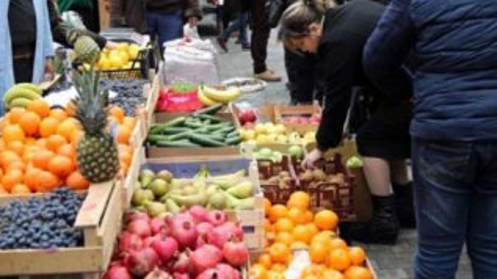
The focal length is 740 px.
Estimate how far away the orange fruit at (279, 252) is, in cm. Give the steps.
Endpoints: (268, 252), (291, 252)
True size ≈ 11.5 cm
Size in the image = 291 − 268 = 23 px
Depth = focal length × true size ÷ size in the image = 740 × 11.5 ÷ 23 = 370.0 cm
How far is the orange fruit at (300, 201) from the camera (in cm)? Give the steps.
Endpoints: (286, 203), (310, 203)
True size ≈ 14.1 cm
Size in the image = 310 − 286 = 24 px
Depth = focal length × true size ÷ size in the image = 740 × 14.1 ÷ 24 = 434.8 cm
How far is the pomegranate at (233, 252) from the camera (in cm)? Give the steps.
Endpoints: (222, 253), (248, 253)
True size ≈ 11.5 cm
Size in the image = 248 − 222 = 26 px
Depth = focal length × true size ÷ size in the image = 740 × 11.5 ÷ 26 = 327.3 cm
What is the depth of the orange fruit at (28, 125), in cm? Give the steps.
Endpoints: (29, 111), (29, 136)
True size ≈ 12.2 cm
Size in the image = 136 − 111 = 25 px
Depth = focal length × true size ÷ size in the image = 740 × 12.2 ÷ 25 = 361.1 cm
